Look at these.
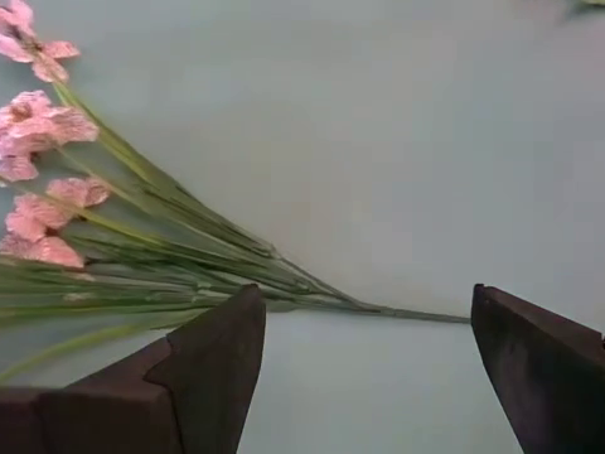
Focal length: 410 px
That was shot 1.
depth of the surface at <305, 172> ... 25.3 centimeters
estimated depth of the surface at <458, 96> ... 31.0 centimeters
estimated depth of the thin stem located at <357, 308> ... 24.2 centimeters
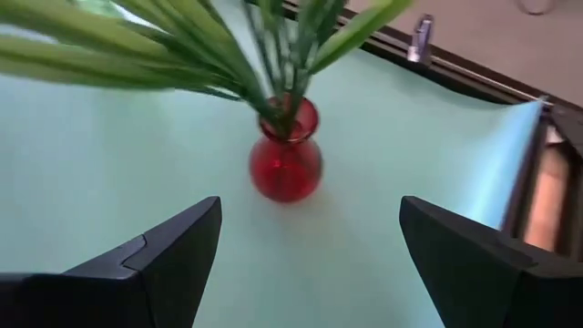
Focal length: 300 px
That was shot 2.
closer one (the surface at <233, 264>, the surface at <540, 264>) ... the surface at <540, 264>
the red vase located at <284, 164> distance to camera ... 24.1 centimeters
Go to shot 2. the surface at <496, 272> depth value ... 6.5 centimeters
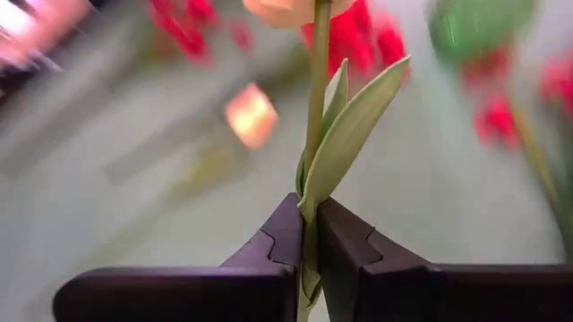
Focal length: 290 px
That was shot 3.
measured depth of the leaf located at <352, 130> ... 9.9 centimeters
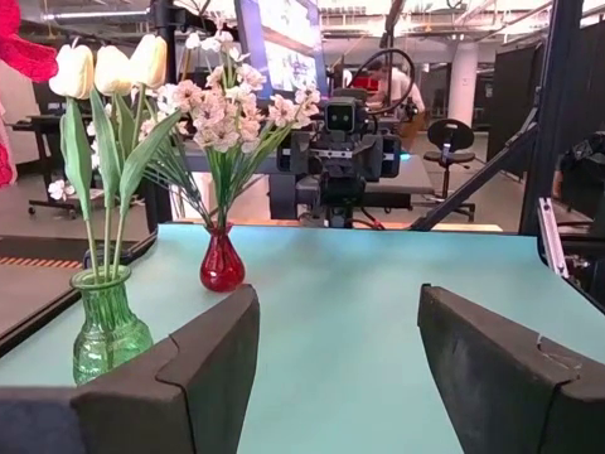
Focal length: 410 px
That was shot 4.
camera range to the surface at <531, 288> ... 61.2 centimeters
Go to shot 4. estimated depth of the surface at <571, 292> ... 59.7 centimeters
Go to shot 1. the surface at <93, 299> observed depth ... 19.4 centimeters
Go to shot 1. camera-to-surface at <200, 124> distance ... 23.9 centimeters
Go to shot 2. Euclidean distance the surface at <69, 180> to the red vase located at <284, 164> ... 21.6 centimeters
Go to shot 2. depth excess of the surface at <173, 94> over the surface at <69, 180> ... 4.7 centimeters
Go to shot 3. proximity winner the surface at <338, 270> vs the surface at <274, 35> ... the surface at <338, 270>
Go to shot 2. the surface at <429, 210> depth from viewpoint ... 9.2 centimeters
